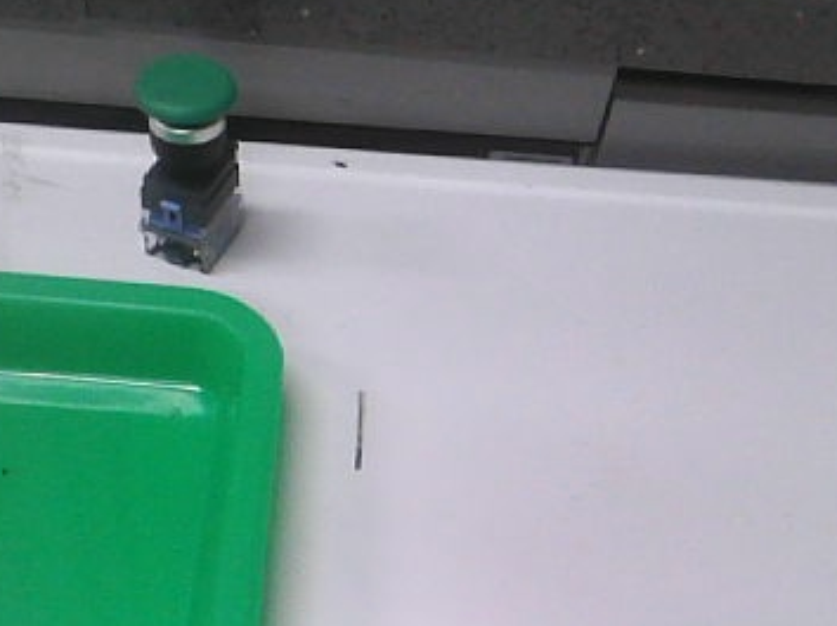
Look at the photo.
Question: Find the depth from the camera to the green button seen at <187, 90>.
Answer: 42.5 centimeters

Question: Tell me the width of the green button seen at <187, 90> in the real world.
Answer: 3.6 centimeters

